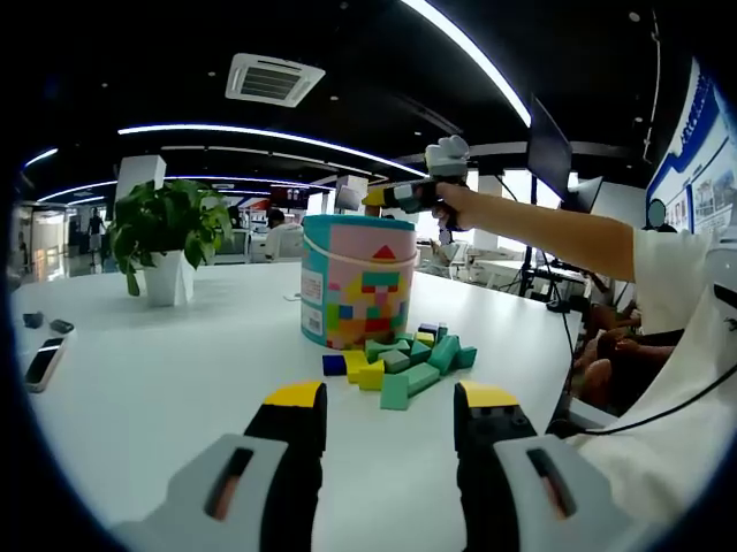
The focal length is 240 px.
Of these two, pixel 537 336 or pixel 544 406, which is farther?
pixel 537 336

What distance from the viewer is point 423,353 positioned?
32.0 centimetres

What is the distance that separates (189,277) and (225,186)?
6.651 metres

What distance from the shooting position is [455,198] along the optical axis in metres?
0.352

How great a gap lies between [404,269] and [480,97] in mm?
3361

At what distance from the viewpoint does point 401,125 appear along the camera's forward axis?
11.903 ft

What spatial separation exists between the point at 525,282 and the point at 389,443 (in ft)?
3.714

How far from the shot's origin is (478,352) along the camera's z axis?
38.2 centimetres

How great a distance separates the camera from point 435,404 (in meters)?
0.248

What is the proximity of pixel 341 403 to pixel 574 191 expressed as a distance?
7.067ft

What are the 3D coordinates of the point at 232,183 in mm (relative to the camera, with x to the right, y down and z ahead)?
(-4166, -2612, 5274)

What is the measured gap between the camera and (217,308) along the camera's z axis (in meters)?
0.448

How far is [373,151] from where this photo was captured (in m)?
4.986

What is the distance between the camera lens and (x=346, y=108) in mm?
3032

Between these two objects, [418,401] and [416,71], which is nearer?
[418,401]

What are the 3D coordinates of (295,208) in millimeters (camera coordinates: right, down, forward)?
(-1339, -1054, 3345)

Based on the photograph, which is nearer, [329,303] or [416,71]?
[329,303]
